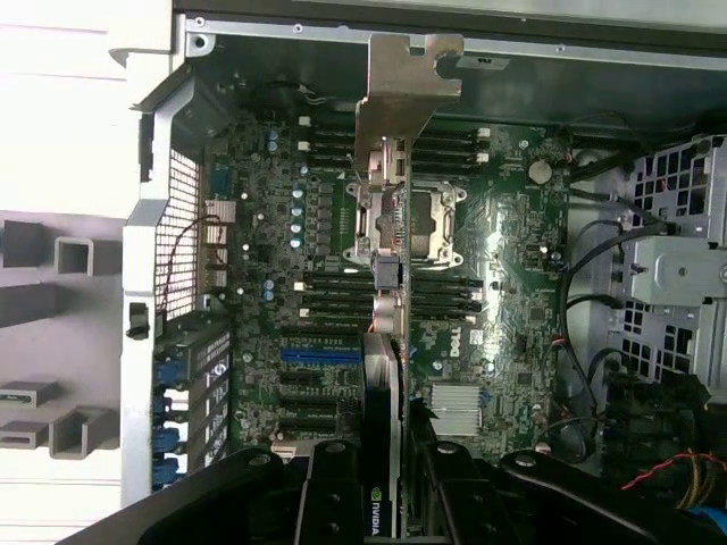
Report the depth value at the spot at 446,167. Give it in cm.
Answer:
38.0 cm.
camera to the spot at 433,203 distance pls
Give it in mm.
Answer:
380 mm.
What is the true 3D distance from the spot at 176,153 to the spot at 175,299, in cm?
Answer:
9.6 cm.
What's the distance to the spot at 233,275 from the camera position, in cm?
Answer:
37.6 cm.
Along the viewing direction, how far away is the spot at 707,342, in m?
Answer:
0.319 m.
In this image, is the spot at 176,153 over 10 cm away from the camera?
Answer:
Yes.
